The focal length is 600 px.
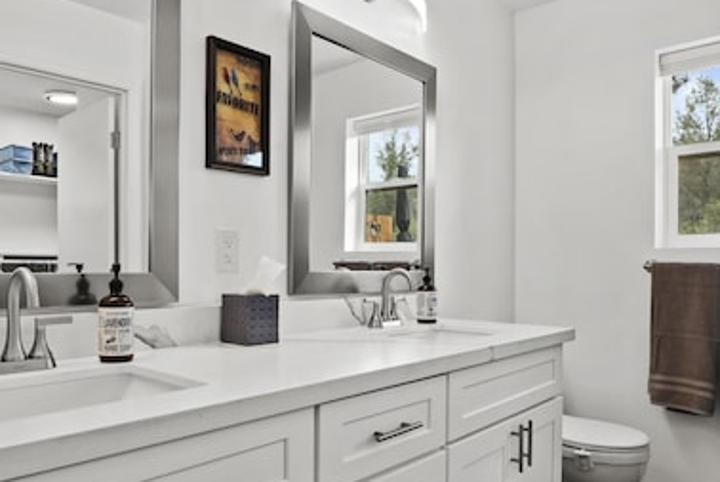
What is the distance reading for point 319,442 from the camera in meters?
1.03

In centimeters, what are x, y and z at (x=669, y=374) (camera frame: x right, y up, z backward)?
(124, -55, -255)

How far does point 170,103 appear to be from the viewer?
4.93 ft

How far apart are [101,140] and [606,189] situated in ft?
7.35

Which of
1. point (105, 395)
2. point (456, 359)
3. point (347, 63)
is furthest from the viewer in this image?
point (347, 63)

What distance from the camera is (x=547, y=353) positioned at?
1919 millimetres

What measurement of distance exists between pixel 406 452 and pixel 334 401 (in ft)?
0.91

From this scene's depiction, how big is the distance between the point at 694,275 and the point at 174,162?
2077mm

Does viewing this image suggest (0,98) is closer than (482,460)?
Yes

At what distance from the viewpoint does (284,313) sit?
181cm

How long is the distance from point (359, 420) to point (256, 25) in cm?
120

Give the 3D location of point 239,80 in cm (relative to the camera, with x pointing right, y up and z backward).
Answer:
(-34, 45, -170)

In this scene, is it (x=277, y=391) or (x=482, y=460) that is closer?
(x=277, y=391)

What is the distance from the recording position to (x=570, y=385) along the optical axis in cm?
289

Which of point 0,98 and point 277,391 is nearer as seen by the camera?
point 277,391

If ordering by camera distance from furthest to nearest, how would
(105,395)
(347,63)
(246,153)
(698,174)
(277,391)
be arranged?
(698,174), (347,63), (246,153), (105,395), (277,391)

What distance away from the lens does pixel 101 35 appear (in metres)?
1.37

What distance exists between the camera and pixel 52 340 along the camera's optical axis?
1.21m

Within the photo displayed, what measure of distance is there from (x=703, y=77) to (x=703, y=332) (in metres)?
1.08

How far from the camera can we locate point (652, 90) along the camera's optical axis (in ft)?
8.96

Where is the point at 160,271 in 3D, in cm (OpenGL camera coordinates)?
(-49, -8, -145)

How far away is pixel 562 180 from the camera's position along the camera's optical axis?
2955 millimetres

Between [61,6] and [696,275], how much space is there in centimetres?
241
